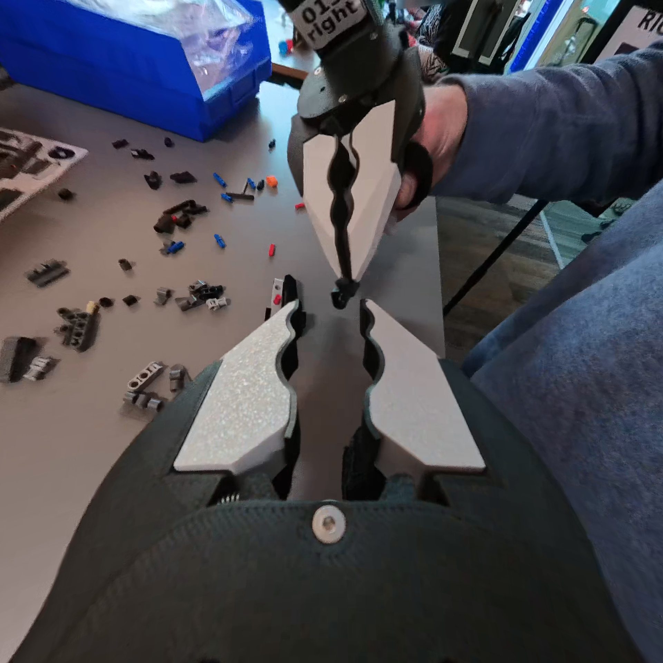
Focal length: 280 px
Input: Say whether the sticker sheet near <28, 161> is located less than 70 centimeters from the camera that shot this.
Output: yep
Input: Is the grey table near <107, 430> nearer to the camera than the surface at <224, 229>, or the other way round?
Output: the grey table near <107, 430>
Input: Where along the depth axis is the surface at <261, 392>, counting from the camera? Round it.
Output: around 8 centimeters
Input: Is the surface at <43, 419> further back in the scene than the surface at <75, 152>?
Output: nope
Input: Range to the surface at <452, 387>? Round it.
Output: around 8 centimeters
